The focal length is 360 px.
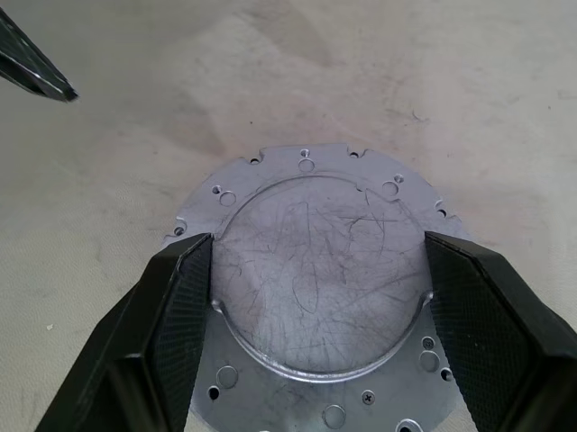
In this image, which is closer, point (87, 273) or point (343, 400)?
point (343, 400)

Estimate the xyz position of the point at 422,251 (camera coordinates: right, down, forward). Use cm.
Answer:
(3.9, 1.0, 10.0)

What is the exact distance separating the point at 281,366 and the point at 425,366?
0.118ft

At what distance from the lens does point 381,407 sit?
0.085m

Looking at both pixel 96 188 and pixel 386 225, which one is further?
pixel 96 188

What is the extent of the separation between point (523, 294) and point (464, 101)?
120 mm

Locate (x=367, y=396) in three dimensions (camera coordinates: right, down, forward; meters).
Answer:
(0.020, 0.043, 0.085)

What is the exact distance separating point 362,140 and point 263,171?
59mm

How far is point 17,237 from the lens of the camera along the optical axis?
136mm

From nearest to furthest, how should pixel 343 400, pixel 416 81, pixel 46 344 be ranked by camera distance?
1. pixel 343 400
2. pixel 46 344
3. pixel 416 81

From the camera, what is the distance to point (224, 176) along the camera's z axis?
0.372 ft

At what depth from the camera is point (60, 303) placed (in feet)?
0.408

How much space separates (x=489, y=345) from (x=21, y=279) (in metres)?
0.148

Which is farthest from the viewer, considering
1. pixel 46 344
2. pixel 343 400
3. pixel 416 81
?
pixel 416 81

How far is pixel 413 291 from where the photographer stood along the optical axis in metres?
0.095

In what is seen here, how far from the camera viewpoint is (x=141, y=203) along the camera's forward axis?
0.461ft

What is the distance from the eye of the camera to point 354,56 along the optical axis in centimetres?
17.1

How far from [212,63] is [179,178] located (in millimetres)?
65

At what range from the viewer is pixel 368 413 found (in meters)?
0.084

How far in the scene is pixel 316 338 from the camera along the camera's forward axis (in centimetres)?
9.0

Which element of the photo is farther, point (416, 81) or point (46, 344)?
point (416, 81)

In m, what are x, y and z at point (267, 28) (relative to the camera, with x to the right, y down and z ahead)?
(-0.008, -0.096, 0.181)

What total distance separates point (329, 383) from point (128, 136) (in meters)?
0.129
